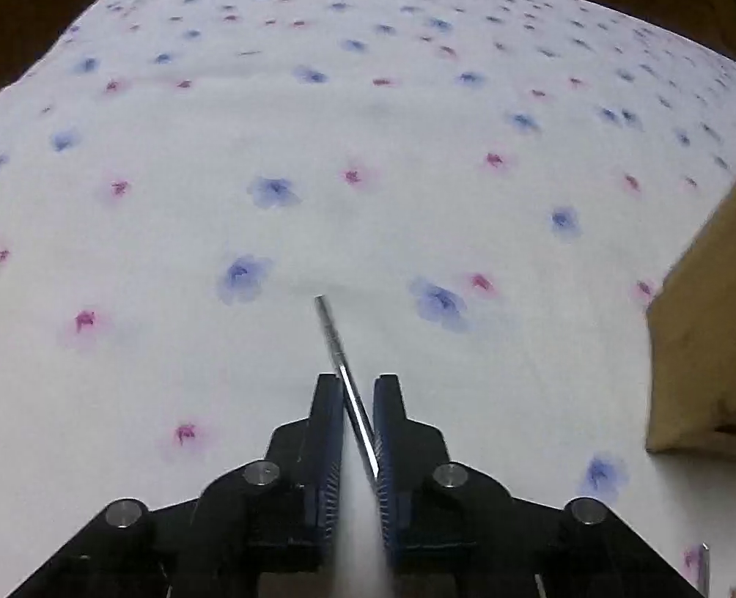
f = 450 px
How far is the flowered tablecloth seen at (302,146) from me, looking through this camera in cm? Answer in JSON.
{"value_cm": 18}
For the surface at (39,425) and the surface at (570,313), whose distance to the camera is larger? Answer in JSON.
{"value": "surface at (570,313)"}
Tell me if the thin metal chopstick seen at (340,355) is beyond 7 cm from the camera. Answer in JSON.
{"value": true}
